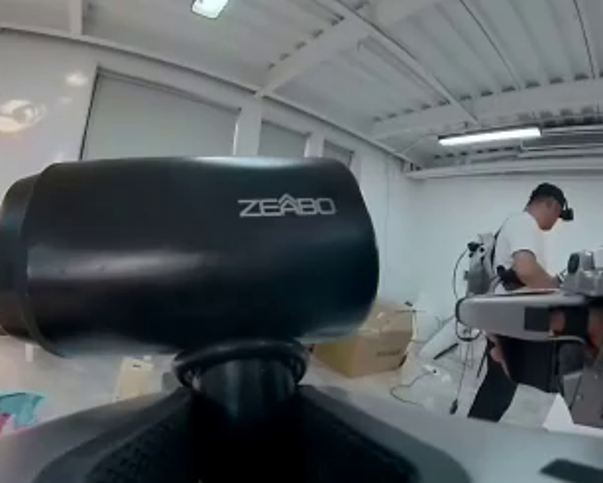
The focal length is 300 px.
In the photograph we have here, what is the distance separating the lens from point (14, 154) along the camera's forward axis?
1.665 metres

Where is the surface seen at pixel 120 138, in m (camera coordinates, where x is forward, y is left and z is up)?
(2.339, 1.647, 0.993)

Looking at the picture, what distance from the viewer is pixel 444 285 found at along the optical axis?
440.8 cm

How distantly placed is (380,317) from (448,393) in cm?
95.5

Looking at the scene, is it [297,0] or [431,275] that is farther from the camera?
[431,275]

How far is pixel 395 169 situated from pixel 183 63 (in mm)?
3445

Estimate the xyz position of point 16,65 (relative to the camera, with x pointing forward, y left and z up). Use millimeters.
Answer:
(1566, 2326, 1568)

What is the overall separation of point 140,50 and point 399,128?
2989 millimetres

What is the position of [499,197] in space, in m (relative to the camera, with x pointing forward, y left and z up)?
(3.900, -2.785, 0.609)

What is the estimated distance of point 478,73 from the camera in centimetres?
243.4

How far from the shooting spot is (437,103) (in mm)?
3106

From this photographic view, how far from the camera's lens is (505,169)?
11.796 feet

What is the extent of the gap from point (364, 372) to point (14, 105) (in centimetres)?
390.0

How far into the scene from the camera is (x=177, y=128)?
2693mm

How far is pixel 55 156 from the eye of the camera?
1905 millimetres

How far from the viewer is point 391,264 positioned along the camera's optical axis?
463.2 centimetres

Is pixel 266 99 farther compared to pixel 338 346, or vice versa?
pixel 266 99

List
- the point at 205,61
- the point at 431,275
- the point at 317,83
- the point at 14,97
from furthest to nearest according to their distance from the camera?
1. the point at 431,275
2. the point at 317,83
3. the point at 205,61
4. the point at 14,97

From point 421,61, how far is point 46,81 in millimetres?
3316

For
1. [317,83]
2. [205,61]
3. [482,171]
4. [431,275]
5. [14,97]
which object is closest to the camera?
[14,97]

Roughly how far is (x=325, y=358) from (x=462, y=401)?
1294 mm

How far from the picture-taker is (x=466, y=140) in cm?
312.2

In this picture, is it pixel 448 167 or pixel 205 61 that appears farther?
pixel 448 167
